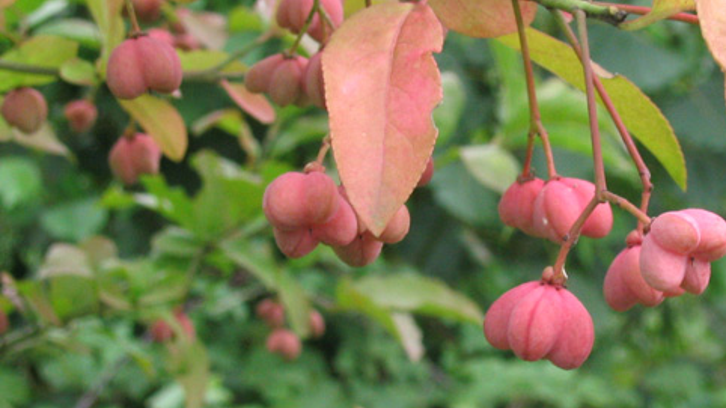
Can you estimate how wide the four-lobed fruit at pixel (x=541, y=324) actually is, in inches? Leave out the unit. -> 0.5
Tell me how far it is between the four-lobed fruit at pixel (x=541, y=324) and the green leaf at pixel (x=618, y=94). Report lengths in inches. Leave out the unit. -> 1.3
